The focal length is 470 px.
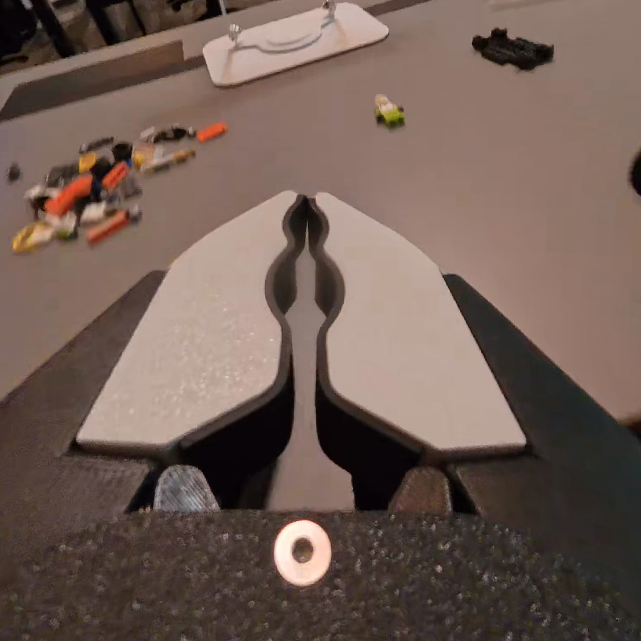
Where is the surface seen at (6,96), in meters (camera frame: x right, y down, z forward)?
(-0.452, -0.322, 0.605)

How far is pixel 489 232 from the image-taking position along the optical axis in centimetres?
30.0

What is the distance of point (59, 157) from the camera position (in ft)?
1.530

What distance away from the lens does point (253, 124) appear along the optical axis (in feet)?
1.438

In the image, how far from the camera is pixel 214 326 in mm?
83

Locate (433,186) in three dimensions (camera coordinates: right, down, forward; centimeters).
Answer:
(8.4, -10.2, 33.6)

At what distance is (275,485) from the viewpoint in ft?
0.756

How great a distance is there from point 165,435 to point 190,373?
0.011 m

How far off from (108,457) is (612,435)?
69mm

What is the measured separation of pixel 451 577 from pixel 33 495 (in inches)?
1.94

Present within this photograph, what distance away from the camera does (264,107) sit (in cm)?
45.8

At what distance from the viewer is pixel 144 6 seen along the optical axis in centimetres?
322.4

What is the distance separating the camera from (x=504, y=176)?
1.078ft

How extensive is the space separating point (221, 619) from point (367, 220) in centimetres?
8.2

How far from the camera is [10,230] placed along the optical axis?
397mm

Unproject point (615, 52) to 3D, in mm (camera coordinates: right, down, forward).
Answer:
(278, -254, 404)
